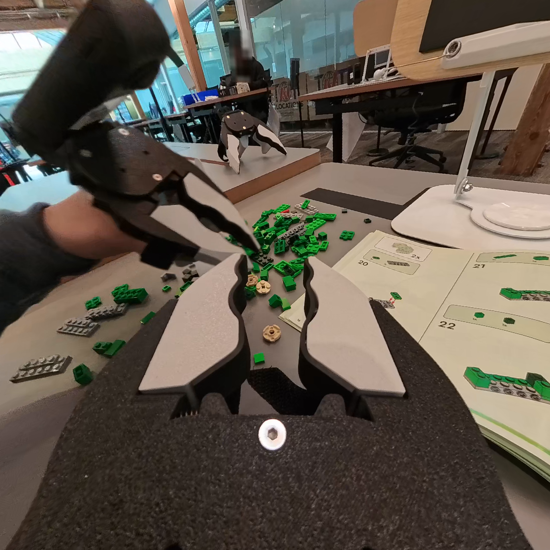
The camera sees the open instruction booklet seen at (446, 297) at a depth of 19.3 cm.
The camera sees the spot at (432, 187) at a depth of 36.2 cm.
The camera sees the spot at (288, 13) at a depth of 378.3 cm.
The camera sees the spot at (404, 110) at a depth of 171.2 cm.
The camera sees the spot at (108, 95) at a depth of 12.4 cm.
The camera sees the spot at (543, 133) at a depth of 152.7 cm.
